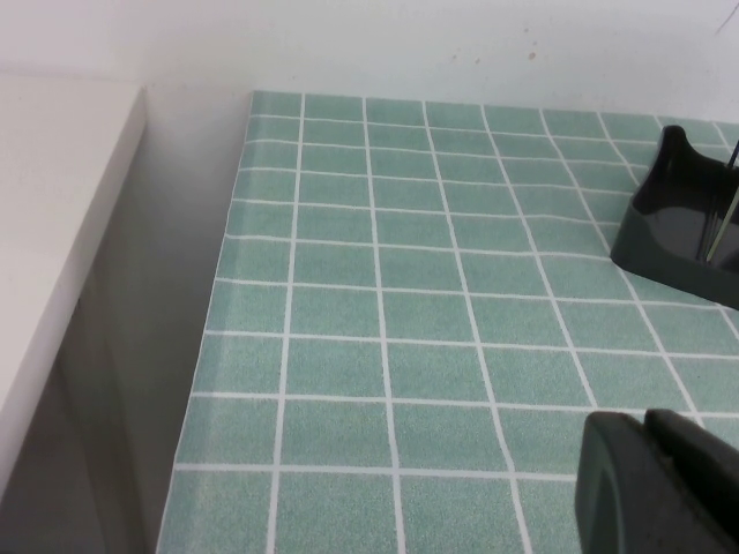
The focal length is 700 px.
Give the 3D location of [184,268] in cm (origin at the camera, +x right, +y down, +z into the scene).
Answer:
(-17.9, -1.8, 69.3)

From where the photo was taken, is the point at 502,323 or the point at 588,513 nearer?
the point at 588,513

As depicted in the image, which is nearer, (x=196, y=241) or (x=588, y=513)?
(x=588, y=513)

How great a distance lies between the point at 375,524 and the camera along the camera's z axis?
0.918 feet

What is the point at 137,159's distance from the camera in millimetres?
618

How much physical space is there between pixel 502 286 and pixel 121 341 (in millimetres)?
491

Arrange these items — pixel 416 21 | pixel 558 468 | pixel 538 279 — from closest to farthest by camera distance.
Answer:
pixel 558 468
pixel 538 279
pixel 416 21

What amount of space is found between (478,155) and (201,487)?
13.29 inches

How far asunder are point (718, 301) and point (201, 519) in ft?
1.019

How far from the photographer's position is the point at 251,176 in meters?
0.472

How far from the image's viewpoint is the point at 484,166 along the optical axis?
512 mm

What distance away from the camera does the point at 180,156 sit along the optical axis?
0.616 metres

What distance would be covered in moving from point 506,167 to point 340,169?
0.406 ft

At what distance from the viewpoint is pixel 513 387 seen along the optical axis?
0.345 m

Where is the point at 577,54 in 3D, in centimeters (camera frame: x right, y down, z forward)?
(17.2, -18.7, 56.6)

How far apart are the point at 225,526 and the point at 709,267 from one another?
0.976ft

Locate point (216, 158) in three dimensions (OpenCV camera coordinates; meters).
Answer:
(-0.131, -0.113, 0.617)

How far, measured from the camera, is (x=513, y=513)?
0.951 feet

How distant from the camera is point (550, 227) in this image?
0.459 metres

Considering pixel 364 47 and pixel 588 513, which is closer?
pixel 588 513

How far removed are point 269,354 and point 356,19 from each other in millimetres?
316

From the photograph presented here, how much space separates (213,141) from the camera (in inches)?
23.90

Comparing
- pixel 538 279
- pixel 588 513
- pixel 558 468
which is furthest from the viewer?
pixel 538 279
